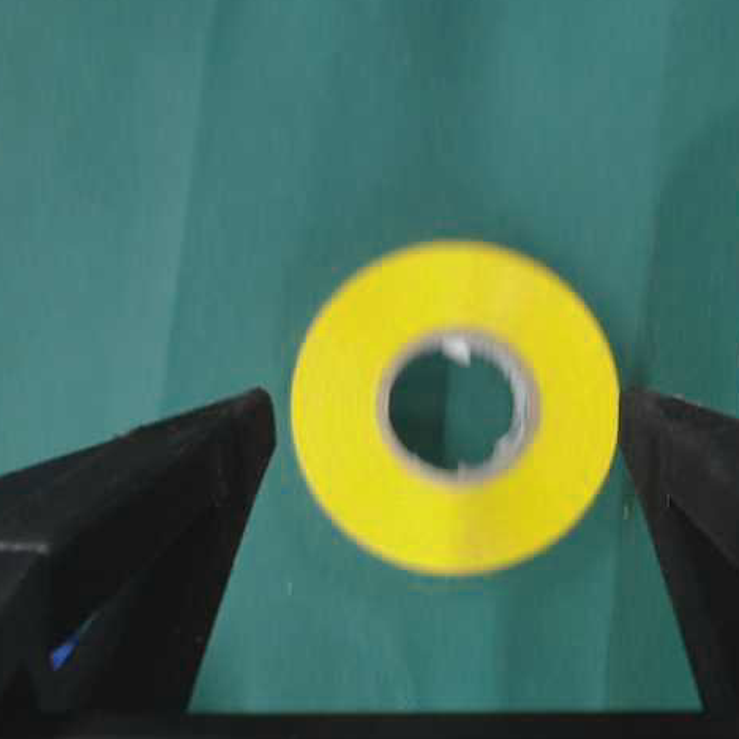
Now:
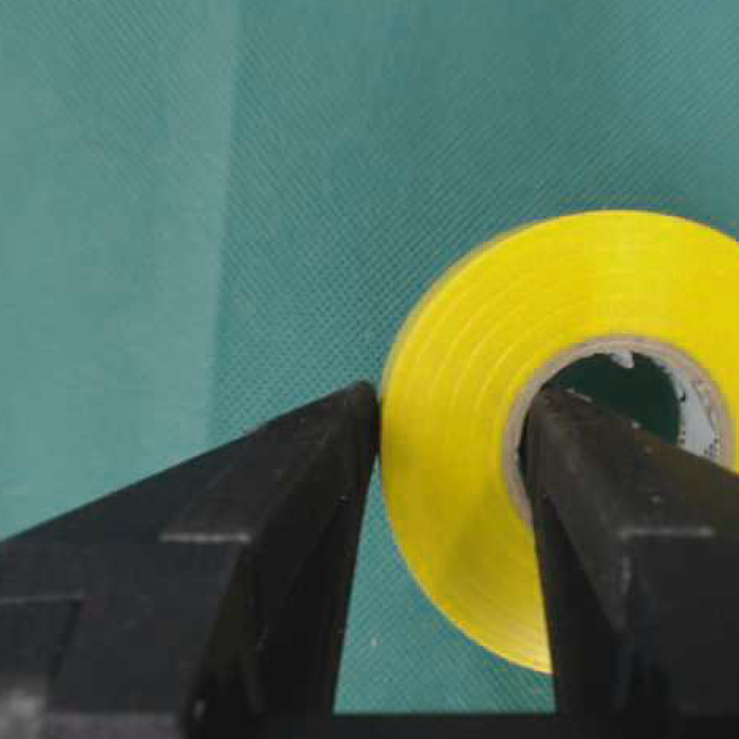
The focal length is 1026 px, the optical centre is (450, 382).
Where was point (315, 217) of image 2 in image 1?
[252, 246]
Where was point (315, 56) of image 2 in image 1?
[256, 122]
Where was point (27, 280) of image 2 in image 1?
[20, 290]
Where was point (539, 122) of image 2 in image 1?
[430, 178]
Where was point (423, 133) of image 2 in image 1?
[340, 184]
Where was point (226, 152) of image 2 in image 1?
[183, 194]
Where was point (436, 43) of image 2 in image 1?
[351, 116]
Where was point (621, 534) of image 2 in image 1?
on the gripper
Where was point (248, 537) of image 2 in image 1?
on the gripper
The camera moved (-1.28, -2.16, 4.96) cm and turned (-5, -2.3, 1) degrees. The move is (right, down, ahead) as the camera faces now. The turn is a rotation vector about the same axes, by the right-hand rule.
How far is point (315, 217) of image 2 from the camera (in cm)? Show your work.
Same point in image 1: (252, 246)
Lens distortion: small
Corrected for the turn = (252, 246) rotated by (5, 2.3, -1) degrees = (289, 158)
Parallax in y = 158 − 217 = -59 px
Pixels from centre = 158 − 382 = -224 px
Depth = (focal length × move down − pixels from centre × move ahead) ÷ parallax = (1026 × (-2.16) − (-224) × 4.96) ÷ (-59) = (-2216.16 − (-1111.04)) ÷ (-59) = -1105.12 ÷ (-59) = 18.7 cm
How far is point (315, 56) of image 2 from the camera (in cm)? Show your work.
Same point in image 1: (256, 122)
Lens distortion: small
Corrected for the turn = (256, 122) rotated by (5, 2.3, -1) degrees = (288, 30)
Parallax in x = 288 − 315 = -27 px
Pixels from centre = 288 − 450 = -162 px
Depth = (focal length × move right − pixels from centre × move ahead) ÷ parallax = (1026 × (-1.28) − (-162) × 4.96) ÷ (-27) = (-1313.28 − (-803.52)) ÷ (-27) = -509.76 ÷ (-27) = 18.9 cm
